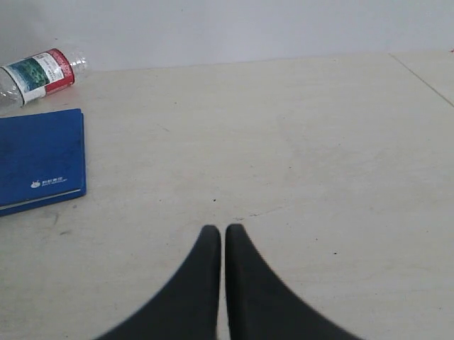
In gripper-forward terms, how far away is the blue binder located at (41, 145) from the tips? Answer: Still 0.314m.
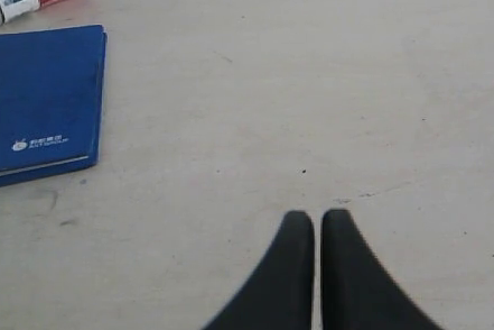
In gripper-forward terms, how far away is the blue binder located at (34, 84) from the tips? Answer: Still 0.314m.
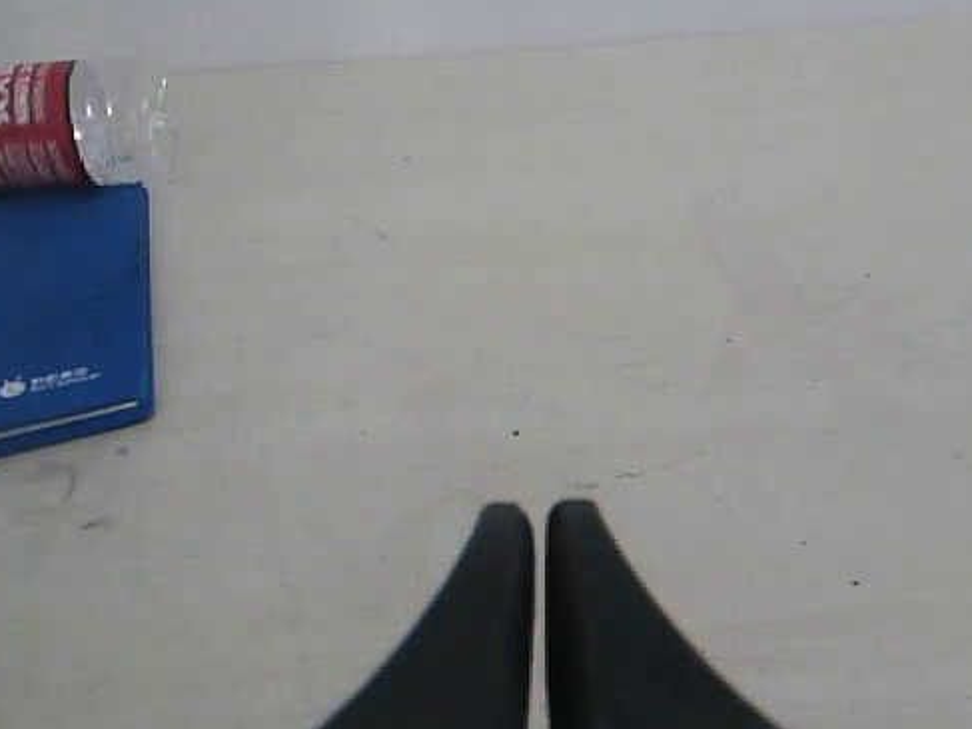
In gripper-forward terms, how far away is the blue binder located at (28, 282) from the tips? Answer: Still 0.312m.
